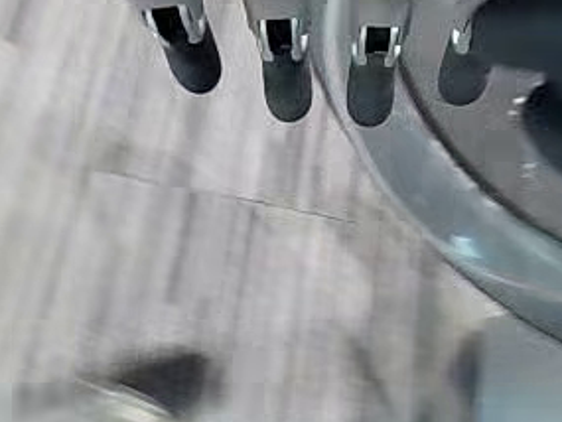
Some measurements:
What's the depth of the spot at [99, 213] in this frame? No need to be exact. 616mm
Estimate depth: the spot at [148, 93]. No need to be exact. 660mm
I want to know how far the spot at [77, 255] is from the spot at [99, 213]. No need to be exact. 44mm
